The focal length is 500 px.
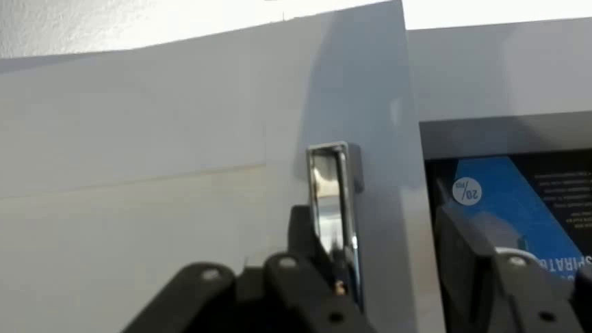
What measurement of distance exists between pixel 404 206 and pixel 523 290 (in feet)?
0.200

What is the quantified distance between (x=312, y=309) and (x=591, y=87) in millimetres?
270

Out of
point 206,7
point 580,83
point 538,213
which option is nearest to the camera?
point 580,83

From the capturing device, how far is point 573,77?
11.77 inches

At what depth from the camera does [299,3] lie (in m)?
0.665

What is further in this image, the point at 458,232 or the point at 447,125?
the point at 447,125

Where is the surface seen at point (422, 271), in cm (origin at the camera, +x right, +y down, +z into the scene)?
(4.1, 3.4, 16.4)

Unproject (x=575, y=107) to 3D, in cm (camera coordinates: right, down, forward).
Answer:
(16.0, -3.4, 29.5)

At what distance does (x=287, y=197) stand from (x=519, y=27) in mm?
212

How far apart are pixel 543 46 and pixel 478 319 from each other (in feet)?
0.734

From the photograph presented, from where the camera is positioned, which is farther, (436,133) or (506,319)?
(436,133)

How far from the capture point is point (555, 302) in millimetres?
103

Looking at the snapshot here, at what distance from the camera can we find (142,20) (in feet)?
2.168

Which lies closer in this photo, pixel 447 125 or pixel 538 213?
pixel 447 125

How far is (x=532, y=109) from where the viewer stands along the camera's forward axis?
11.60 inches

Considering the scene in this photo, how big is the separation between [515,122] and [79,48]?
0.554 m

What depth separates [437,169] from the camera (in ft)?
1.270

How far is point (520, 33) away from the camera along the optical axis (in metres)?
0.306

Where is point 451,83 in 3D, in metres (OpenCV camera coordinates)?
(0.090, -0.048, 0.298)

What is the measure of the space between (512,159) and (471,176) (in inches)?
1.36

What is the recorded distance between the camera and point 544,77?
0.299 meters

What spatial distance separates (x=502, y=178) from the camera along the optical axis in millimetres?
385

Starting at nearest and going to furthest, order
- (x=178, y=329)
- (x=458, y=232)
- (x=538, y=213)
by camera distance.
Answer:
(x=178, y=329) → (x=458, y=232) → (x=538, y=213)
